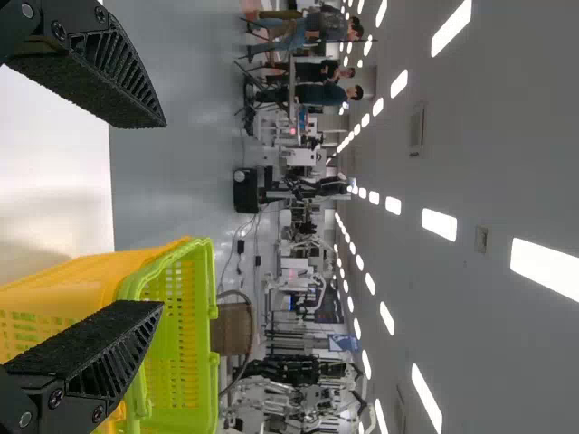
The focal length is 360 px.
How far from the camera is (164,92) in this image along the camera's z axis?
101.67 inches

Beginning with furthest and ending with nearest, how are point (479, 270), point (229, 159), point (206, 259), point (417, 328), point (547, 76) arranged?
1. point (417, 328)
2. point (229, 159)
3. point (479, 270)
4. point (547, 76)
5. point (206, 259)

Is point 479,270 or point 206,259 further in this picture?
point 479,270

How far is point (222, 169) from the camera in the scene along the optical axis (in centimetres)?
411.9

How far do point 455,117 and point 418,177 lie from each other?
4.493 ft

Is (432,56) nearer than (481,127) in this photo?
No

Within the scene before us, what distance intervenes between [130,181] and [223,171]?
2.095 m

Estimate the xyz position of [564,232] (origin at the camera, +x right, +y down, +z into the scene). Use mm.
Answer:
(1836, 128, 2338)

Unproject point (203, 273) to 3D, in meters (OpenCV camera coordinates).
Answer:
(-0.139, 0.098, 0.578)

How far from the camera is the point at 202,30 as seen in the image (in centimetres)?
338.9

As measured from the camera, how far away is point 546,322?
248.5 centimetres

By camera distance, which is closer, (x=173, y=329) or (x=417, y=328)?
(x=173, y=329)

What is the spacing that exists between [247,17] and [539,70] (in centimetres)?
399.1

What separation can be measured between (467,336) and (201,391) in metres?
3.800

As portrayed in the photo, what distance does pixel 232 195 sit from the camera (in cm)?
460.9

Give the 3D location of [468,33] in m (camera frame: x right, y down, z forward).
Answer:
(1.947, -1.955, 3.820)

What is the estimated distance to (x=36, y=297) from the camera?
37.2cm

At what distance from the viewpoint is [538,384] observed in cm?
255.5

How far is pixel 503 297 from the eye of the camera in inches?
119.40

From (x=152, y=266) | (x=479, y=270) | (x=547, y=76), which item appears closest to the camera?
(x=152, y=266)

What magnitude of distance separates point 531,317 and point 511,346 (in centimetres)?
39.3

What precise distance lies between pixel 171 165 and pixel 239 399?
2.928m

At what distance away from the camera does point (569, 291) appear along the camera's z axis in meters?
2.221
